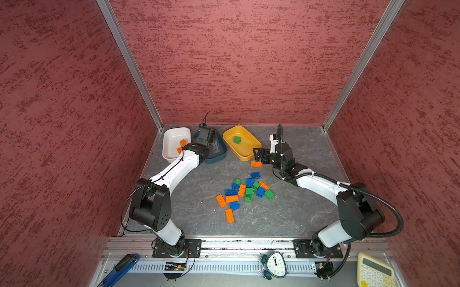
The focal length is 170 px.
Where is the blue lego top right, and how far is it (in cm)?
(254, 175), 97.5 cm
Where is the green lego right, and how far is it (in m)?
(268, 193), 0.899 m
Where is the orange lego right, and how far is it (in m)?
(266, 187), 0.934 m
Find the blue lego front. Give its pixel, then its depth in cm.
(235, 206), 87.8 cm
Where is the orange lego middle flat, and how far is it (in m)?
(229, 199), 0.887 m
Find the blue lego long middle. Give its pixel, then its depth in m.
(228, 192), 0.918 m
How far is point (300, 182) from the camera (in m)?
0.631
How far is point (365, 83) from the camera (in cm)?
90.3
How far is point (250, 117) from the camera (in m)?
1.215
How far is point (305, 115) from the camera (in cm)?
119.5
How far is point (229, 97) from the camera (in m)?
1.085
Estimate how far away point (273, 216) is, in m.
0.853
